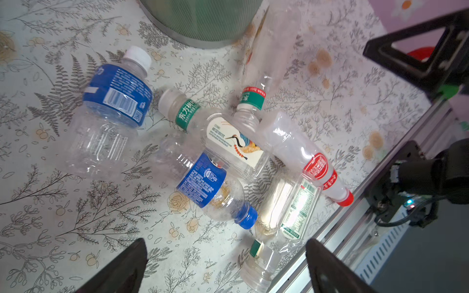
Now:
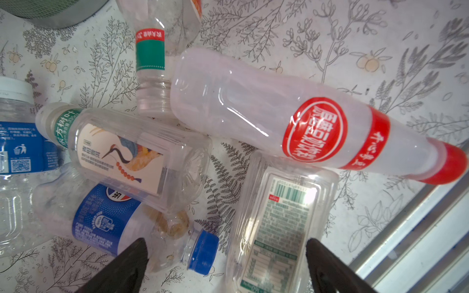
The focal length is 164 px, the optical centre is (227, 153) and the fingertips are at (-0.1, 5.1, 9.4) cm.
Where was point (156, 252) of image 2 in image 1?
[232, 202]
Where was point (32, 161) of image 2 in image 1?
[143, 117]
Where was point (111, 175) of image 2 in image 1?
[229, 150]
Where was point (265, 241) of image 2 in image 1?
[296, 206]
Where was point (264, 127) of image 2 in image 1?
[299, 158]
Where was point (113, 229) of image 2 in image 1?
[216, 181]
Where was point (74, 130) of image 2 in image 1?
[205, 115]
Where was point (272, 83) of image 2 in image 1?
[304, 141]
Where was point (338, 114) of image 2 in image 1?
[325, 163]
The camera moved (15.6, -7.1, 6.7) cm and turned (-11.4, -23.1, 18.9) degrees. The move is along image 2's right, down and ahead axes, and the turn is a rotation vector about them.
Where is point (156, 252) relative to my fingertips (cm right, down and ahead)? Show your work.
Match in image 1: (232, 202)
Lens distortion: small
Without the rotation = (232, 202) rotated by (11.4, 23.1, -18.9) degrees = (312, 156)
Disparity in x = 312 - 156 = 156 px
Pixels from centre = 312 - 227 = 85 px
Depth = (focal length * move right - pixels from centre * move ahead) / disparity = (164 * 15.6 - 85 * 6.7) / 156 = (2558.4 - 569.5) / 156 = 1988.9 / 156 = 12.7 cm
Right of the camera ~ -5.5 cm
Down from the camera ~ 7.0 cm
From the fingertips = (right, down, depth) - fingertips = (-5.5, 7.0, 12.7) - (-0.1, 5.1, 9.4) = (-5.4, 1.9, 3.3) cm
Between the fingers? no
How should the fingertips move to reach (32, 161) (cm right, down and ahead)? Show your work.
Match in image 1: (143, 117)
Lens distortion: small
Without the rotation = (143, 117) rotated by (11.4, 23.1, -18.9) degrees = (201, 105)
Disparity in x = 201 - 32 = 169 px
Pixels from centre = 201 - 227 = -26 px
Depth = (focal length * move right - pixels from centre * move ahead) / disparity = (164 * 15.6 - (-26) * 6.7) / 169 = (2558.4 - (-174.2)) / 169 = 2732.6 / 169 = 16.2 cm
Right of the camera ~ -19.3 cm
Down from the camera ~ 0.6 cm
From the fingertips = (right, down, depth) - fingertips = (-19.3, 0.6, 16.2) - (-0.1, 5.1, 9.4) = (-19.2, -4.5, 6.8) cm
Between the fingers? no
